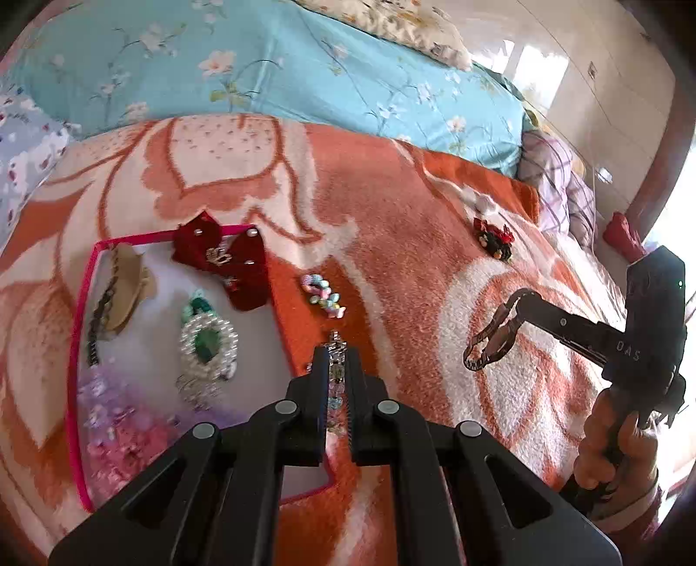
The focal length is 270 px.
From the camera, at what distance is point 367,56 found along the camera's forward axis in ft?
1.272

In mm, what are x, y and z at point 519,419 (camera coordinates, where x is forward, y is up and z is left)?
(218, -149, -204)

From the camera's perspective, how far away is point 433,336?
0.291 metres

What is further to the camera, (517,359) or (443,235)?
(443,235)

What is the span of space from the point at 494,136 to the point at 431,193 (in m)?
0.393

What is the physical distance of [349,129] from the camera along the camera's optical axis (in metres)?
0.494

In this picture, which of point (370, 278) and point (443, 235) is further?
point (443, 235)

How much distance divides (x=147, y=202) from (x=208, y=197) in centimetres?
9.4

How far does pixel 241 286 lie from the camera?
258 mm

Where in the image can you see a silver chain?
(335, 383)

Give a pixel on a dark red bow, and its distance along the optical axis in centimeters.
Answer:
(235,265), 25.4 centimeters

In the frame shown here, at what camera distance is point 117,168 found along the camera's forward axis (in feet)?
0.987

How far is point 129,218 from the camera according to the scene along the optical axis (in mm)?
280

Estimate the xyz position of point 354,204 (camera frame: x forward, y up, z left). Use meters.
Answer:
(0.417, 0.130, -0.031)

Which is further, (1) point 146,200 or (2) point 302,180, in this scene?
(2) point 302,180

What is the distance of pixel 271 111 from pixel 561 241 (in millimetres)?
999

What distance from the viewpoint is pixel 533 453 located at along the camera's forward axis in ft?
0.626

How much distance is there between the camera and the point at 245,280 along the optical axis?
0.835ft

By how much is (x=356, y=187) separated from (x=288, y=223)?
0.148m

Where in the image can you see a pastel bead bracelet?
[324, 296]

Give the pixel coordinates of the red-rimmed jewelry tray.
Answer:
(78, 330)

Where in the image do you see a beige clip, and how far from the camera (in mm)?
(124,289), 201 mm
